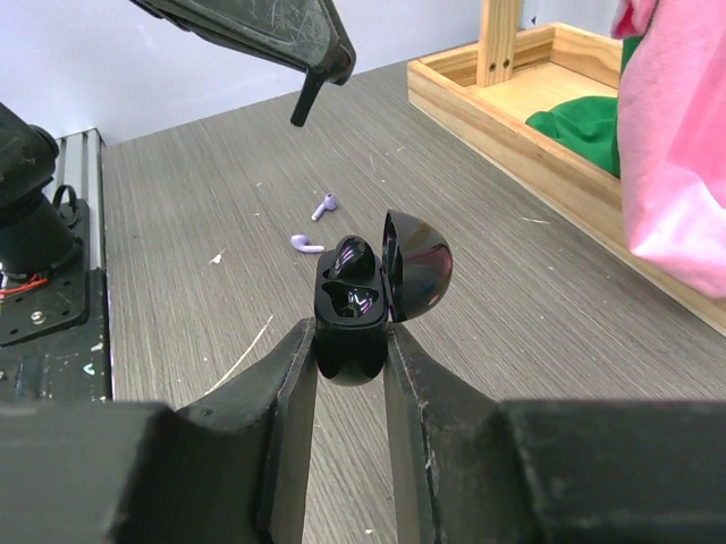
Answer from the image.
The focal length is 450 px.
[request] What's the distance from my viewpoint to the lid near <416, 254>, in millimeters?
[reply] Around 116 mm.
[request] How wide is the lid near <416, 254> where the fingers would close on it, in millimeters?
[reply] 19 mm
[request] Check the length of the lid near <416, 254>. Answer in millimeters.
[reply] That's around 27 mm.
